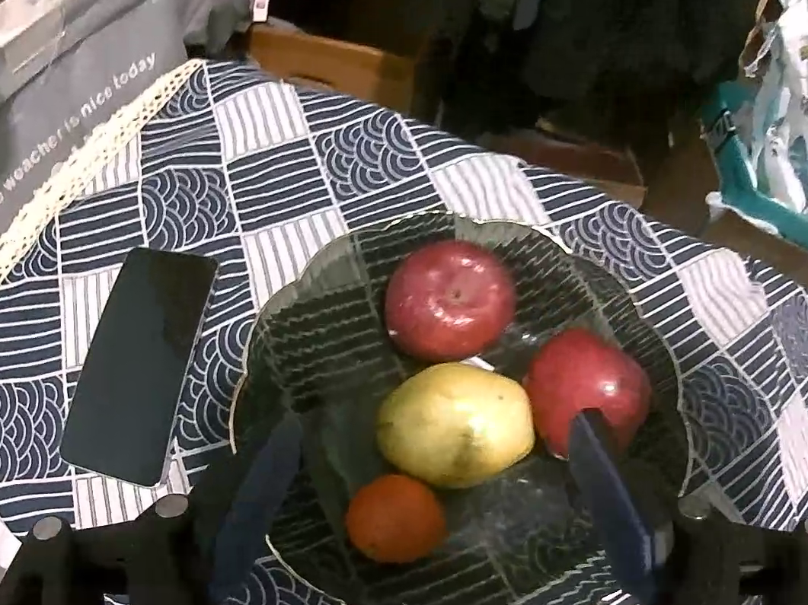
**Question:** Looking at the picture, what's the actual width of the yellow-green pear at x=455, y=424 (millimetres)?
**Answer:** Roughly 77 millimetres

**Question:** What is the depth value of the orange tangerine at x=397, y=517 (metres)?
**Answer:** Roughly 0.195 metres

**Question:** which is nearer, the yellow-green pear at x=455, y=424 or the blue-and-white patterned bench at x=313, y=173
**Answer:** The yellow-green pear

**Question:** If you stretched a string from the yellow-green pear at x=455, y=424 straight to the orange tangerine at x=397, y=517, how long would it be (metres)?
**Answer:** Roughly 0.052 metres

